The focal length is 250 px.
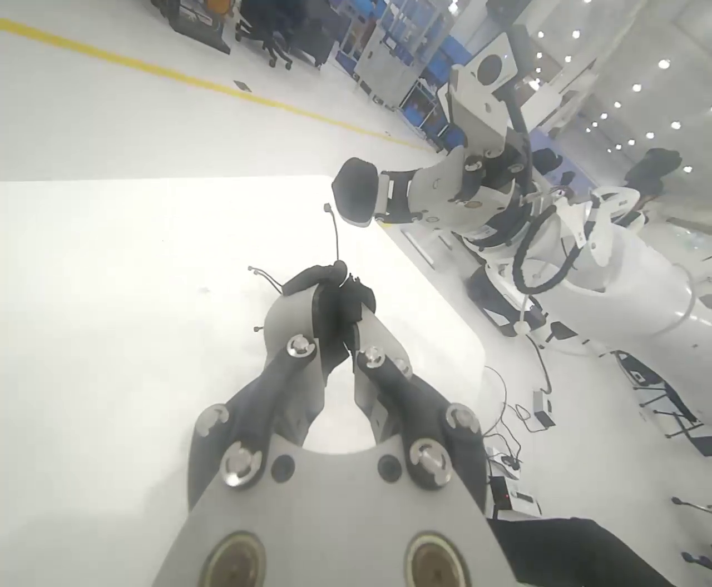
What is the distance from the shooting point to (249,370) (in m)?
0.28

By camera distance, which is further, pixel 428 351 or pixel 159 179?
pixel 428 351

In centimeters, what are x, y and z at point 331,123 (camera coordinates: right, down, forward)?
(-12.2, -193.5, 285.9)

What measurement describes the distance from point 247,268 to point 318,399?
11.55 inches

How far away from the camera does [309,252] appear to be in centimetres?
44.3

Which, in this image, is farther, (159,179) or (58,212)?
(159,179)

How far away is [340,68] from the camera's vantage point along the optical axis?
437.5 cm

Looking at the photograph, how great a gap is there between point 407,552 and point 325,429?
0.27m

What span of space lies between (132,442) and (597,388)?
395.8 cm

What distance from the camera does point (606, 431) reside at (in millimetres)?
2238

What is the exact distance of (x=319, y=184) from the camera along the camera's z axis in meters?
0.60

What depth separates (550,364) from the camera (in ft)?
7.82

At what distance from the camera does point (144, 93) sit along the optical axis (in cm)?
140.4

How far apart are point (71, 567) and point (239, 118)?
89.62 inches

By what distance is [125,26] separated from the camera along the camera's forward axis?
161.3 cm

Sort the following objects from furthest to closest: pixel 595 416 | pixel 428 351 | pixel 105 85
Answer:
pixel 595 416
pixel 105 85
pixel 428 351

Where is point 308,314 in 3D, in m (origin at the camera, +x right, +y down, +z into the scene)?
(-0.015, 0.010, 0.110)

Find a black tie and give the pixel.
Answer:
[336,233]
